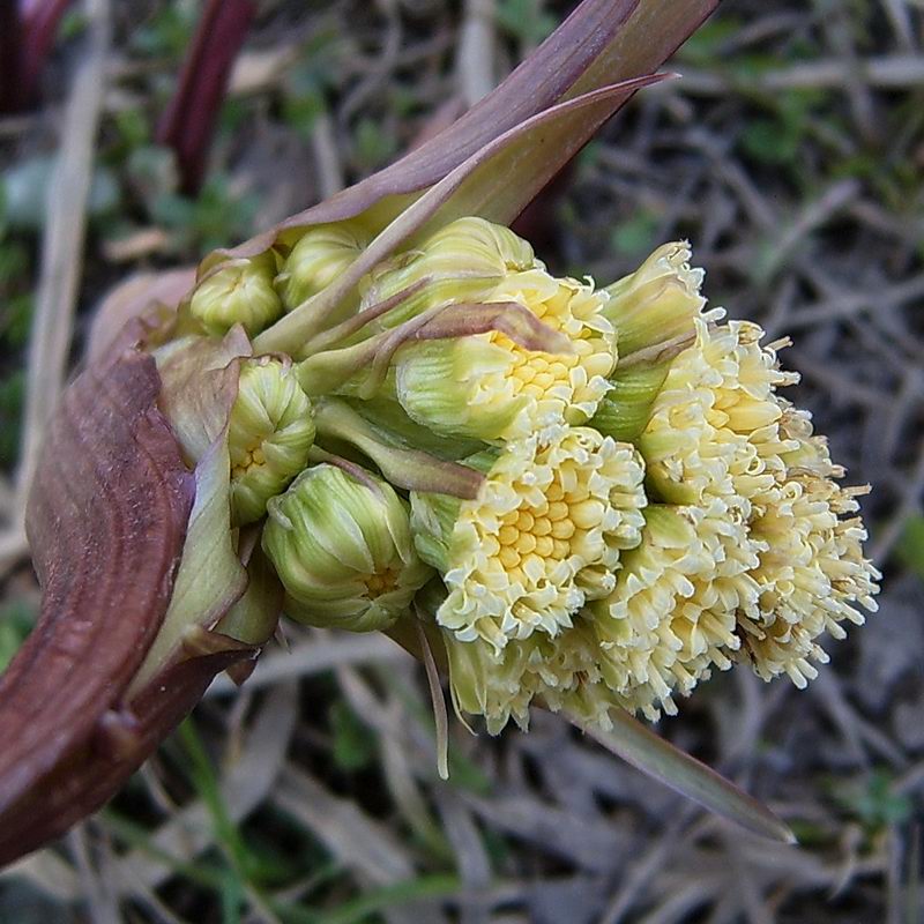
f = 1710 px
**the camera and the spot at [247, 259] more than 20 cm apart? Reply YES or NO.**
NO

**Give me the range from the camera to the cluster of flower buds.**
Approx. 6.4 cm

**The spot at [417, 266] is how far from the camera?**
Approx. 7.0 cm

